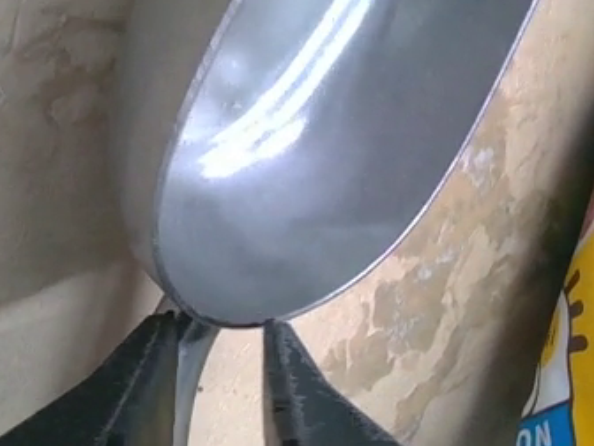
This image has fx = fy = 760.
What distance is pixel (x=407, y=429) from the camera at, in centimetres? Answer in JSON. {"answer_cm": 28}
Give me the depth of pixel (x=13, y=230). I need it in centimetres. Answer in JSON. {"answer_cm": 15}
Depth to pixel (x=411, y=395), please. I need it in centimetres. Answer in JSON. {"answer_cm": 27}
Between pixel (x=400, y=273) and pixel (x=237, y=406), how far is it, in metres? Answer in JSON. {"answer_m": 0.07}
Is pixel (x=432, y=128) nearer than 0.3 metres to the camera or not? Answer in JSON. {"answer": true}
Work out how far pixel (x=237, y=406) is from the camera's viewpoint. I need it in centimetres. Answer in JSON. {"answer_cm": 21}
